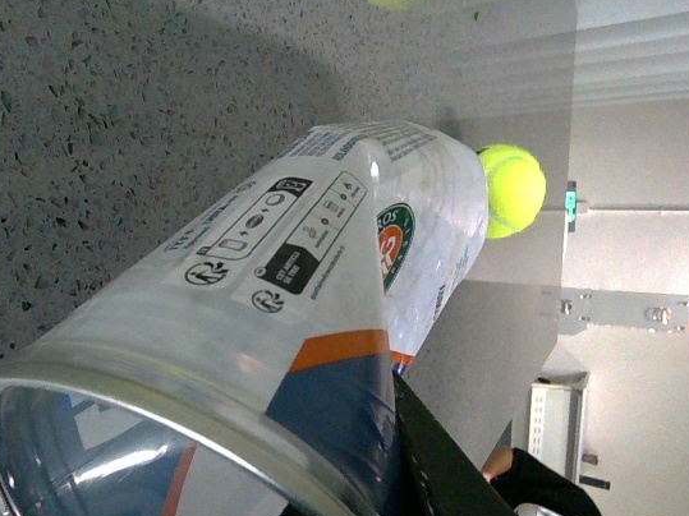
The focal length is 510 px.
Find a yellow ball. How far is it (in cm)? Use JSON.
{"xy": [515, 179], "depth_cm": 35.3}
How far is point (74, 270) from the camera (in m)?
0.129
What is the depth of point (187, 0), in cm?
15.7
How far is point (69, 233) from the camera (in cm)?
12.7
